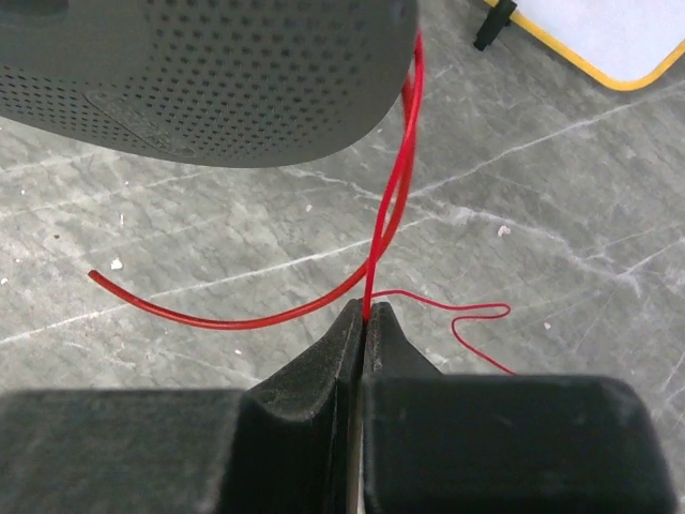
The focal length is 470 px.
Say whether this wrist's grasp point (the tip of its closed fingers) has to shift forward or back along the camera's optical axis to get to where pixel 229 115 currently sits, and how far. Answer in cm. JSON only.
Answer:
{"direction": "back", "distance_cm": 2.0}

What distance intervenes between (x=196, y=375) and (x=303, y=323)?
0.077 metres

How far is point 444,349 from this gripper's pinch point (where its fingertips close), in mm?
191

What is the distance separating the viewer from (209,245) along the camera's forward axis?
1.062ft

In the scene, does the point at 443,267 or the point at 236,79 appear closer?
the point at 236,79

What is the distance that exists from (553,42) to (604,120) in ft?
0.242

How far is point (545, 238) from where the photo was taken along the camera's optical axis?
1.087ft

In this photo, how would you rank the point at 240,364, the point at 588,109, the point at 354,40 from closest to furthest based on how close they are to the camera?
the point at 354,40 → the point at 240,364 → the point at 588,109

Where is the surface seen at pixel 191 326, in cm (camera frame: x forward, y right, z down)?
(31.6, -9.9, 4.5)

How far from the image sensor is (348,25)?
9.1 cm

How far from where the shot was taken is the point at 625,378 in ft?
1.067

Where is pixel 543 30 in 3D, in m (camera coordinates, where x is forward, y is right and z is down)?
(0.316, 0.143, -0.162)

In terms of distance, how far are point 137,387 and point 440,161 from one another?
256mm

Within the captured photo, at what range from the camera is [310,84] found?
0.110m

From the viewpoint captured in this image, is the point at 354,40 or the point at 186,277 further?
the point at 186,277

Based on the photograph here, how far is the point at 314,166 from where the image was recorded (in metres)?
0.330

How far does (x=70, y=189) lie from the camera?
1.062 feet

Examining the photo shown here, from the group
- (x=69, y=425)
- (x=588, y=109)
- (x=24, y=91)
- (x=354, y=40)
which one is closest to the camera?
(x=69, y=425)

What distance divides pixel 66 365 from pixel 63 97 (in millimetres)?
229

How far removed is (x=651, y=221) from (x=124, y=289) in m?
0.383

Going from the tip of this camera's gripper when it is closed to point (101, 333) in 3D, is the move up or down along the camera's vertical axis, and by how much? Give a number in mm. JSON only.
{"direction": "down", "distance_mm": 32}

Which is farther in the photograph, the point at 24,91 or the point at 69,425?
the point at 24,91

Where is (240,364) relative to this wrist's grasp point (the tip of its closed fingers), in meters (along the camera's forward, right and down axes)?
(0.169, -0.077, 0.054)

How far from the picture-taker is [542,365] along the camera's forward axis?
32.4 cm

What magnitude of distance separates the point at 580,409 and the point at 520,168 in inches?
13.16

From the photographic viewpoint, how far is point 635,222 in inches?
13.17

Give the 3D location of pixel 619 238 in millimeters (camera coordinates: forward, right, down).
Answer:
(333, 211, -14)
